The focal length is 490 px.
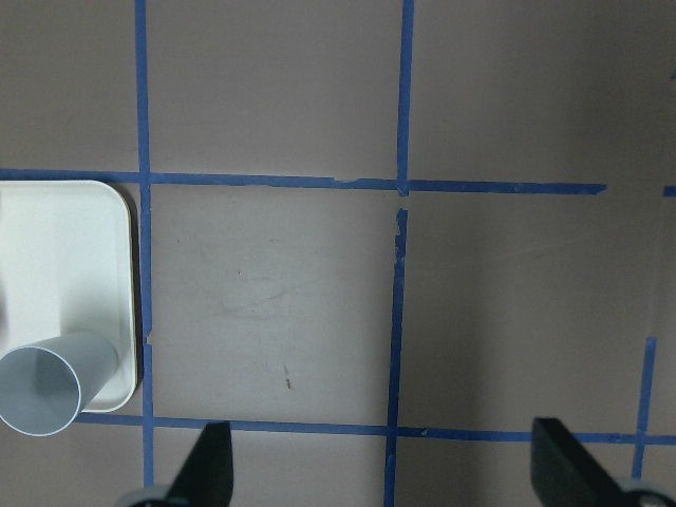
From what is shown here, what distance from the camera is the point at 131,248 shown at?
0.463 meters

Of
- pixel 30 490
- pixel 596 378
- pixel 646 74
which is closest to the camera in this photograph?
pixel 646 74

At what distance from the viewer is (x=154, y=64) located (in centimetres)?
44.4

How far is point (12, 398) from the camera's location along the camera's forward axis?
0.413 meters

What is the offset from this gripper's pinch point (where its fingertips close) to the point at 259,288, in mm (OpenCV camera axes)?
(-90, -26, 307)

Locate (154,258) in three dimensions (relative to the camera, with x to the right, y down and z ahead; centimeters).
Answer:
(-17.7, 0.3, 46.6)

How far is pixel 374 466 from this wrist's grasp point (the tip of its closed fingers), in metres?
0.361

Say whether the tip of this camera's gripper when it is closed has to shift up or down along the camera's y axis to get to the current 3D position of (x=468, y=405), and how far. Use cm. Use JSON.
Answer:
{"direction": "down", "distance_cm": 8.8}

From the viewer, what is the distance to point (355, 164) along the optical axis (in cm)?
45.1

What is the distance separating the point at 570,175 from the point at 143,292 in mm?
415

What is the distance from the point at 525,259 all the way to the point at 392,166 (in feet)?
0.497

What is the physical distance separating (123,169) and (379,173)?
0.784ft

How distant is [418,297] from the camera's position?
46.5 cm

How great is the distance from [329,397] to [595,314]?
266mm

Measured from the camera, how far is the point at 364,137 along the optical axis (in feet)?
1.468

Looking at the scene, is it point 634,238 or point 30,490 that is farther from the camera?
point 30,490

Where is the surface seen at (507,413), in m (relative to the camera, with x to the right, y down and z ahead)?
(0.162, 0.154, 0.476)

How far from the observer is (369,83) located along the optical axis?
17.39 inches

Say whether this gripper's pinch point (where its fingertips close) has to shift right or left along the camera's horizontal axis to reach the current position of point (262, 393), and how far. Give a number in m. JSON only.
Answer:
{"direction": "left", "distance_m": 0.089}

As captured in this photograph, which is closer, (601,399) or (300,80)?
(300,80)

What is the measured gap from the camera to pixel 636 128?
441 millimetres

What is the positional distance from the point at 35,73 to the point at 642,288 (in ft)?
1.960

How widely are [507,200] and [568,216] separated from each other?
0.058 m

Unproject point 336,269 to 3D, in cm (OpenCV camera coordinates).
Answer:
(-0.4, 1.4, 46.3)

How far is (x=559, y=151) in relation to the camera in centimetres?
44.5

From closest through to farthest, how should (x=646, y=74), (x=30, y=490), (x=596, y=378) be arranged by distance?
(x=646, y=74), (x=596, y=378), (x=30, y=490)

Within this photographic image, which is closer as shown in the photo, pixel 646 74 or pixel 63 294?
pixel 646 74
